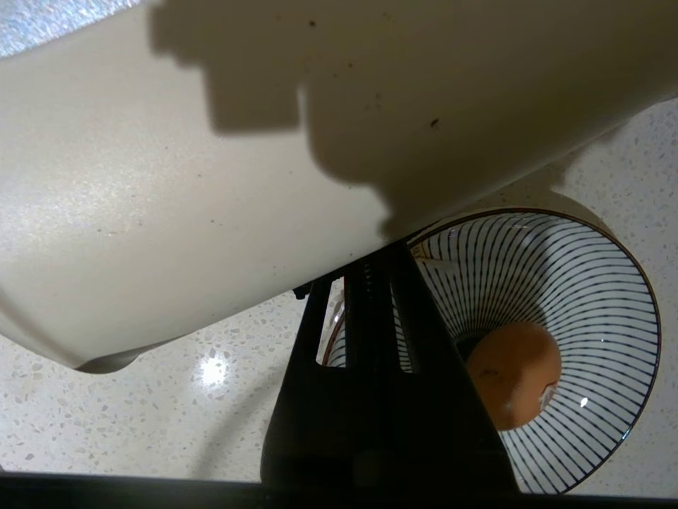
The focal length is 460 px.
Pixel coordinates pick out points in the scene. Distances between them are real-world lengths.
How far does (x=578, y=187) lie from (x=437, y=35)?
0.225 m

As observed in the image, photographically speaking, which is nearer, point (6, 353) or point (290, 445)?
point (290, 445)

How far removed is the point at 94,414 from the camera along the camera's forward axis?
0.237 m

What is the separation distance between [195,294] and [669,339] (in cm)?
31.7

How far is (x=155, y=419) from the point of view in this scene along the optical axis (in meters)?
0.244

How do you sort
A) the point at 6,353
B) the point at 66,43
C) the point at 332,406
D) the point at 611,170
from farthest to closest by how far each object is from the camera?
1. the point at 611,170
2. the point at 6,353
3. the point at 332,406
4. the point at 66,43

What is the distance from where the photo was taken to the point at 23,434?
23.4cm

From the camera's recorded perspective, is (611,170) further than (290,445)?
Yes

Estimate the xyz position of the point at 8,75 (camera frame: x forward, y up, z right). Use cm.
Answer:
(4.6, 1.9, -3.5)

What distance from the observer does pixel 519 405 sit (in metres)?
0.216

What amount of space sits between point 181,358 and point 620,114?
22.3 centimetres

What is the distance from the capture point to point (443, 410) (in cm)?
7.2

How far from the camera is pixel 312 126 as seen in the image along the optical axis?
2.08 inches

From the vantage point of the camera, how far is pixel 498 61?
0.177 feet

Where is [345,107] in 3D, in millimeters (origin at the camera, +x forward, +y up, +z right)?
(53, 17, 1)

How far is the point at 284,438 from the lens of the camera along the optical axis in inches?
2.66

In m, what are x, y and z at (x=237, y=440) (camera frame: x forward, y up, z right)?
(0.256, -0.106, -0.058)

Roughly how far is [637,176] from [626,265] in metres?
0.054

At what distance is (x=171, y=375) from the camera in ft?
0.780

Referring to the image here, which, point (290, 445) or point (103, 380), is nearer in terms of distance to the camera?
point (290, 445)

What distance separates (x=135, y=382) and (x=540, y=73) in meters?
0.241

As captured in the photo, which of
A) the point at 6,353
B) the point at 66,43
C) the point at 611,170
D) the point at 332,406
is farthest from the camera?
the point at 611,170
